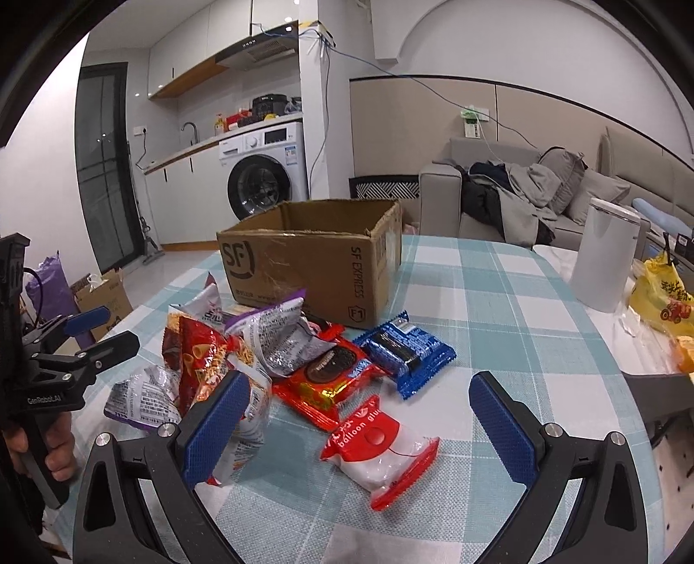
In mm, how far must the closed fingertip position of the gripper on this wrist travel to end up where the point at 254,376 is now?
74

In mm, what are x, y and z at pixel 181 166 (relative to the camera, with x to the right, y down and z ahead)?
(-1600, -1203, 1772)

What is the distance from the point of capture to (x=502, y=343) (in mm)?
244

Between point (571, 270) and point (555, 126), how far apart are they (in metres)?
1.690

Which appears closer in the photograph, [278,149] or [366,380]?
[366,380]

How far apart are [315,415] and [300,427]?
0.058 ft

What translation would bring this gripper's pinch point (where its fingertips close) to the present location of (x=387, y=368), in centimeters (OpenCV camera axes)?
(2.2, 2.0, 8.3)

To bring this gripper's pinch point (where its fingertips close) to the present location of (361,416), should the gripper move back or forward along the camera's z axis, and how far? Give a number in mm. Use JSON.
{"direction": "forward", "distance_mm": 31}

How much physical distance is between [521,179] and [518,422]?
151.9cm

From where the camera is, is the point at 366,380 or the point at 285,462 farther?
the point at 366,380

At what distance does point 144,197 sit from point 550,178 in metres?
3.529

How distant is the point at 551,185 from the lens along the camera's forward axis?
1.075 m

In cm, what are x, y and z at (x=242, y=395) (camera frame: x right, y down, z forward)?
(-4.8, 4.0, 9.7)

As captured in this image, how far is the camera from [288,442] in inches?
6.69

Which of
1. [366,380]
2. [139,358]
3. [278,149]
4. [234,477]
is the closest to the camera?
[234,477]

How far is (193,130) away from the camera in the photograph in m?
2.071

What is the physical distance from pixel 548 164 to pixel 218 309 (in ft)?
5.718

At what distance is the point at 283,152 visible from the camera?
4.738ft

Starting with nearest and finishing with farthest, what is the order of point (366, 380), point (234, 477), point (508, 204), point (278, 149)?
point (234, 477), point (366, 380), point (508, 204), point (278, 149)

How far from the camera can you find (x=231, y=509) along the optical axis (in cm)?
11.8

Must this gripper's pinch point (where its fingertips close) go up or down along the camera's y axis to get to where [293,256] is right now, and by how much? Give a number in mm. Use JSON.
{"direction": "up", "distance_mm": 80}

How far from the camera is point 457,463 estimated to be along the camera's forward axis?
14.6 cm

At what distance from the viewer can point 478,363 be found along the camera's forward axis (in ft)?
0.736

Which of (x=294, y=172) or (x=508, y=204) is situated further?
(x=294, y=172)

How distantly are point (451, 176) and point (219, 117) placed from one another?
233.3 centimetres

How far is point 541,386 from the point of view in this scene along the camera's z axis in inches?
7.37

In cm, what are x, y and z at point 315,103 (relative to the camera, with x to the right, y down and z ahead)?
(-26.8, -118.4, 127.0)
